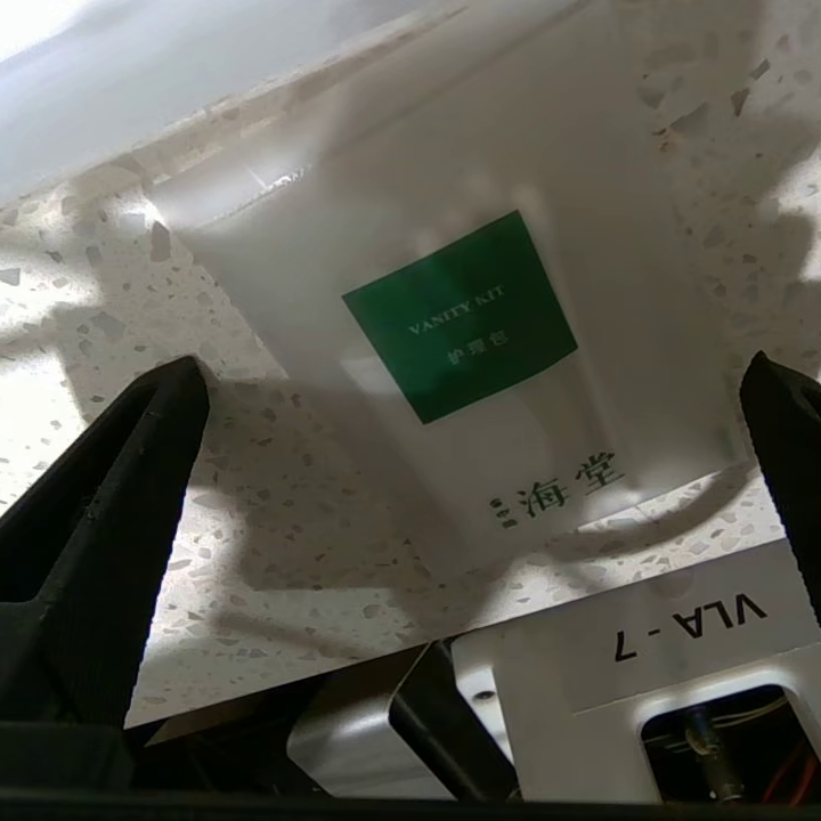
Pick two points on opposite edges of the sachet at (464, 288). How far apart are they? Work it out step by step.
Physical span: about 6.6 cm
Edges: (283, 367), (663, 202)
Span in pixels = sqrt((663 - 283)^2 + (367 - 202)^2) = 414 px
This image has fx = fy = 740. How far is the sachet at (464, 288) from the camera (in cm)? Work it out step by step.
Depth = focal length * physical span / span in pixels = 740 * 6.6 / 414 = 11.8 cm
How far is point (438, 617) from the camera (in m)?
0.176
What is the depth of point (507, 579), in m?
0.169
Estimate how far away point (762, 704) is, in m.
0.372
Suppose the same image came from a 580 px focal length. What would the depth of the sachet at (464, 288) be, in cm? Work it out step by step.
Depth = focal length * physical span / span in pixels = 580 * 6.6 / 414 = 9.2 cm
